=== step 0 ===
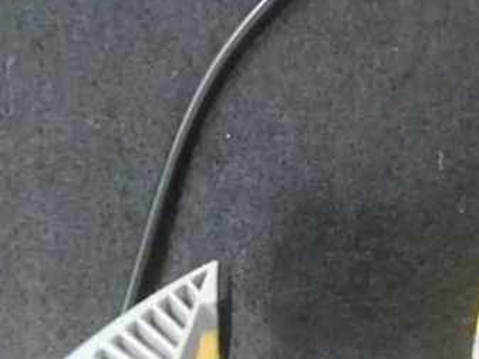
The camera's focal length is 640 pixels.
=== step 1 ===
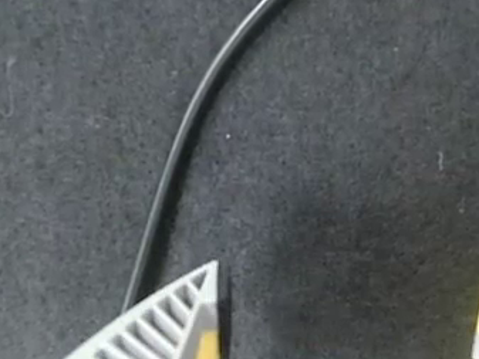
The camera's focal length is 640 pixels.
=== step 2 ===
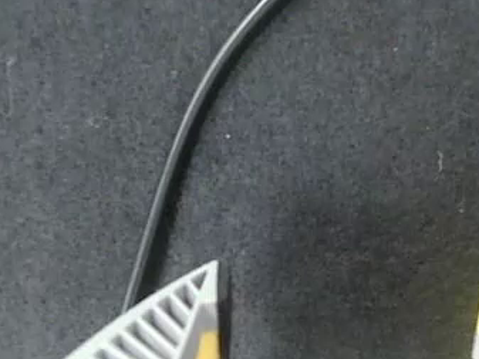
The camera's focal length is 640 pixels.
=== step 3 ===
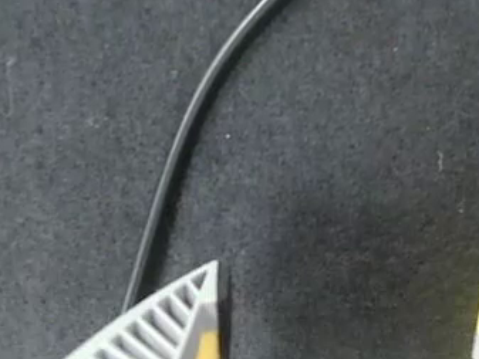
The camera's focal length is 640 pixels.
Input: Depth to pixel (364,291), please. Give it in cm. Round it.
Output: approx. 14 centimetres
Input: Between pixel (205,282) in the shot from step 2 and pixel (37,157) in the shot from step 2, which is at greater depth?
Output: pixel (37,157) in the shot from step 2
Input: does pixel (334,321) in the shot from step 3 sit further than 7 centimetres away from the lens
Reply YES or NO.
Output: YES
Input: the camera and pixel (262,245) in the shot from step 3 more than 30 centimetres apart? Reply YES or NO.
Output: NO
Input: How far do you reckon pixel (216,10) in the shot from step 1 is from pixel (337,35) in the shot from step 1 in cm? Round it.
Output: approx. 3 centimetres
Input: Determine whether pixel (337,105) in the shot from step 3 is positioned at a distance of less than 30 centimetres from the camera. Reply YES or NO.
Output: YES
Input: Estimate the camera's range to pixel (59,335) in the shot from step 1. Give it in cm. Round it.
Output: approx. 15 centimetres
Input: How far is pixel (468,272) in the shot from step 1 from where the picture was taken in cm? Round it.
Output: approx. 14 centimetres
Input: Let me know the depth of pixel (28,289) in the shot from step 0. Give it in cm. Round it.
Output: approx. 15 centimetres
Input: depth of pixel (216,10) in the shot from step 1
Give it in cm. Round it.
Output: approx. 15 centimetres
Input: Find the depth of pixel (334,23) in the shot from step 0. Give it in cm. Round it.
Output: approx. 14 centimetres
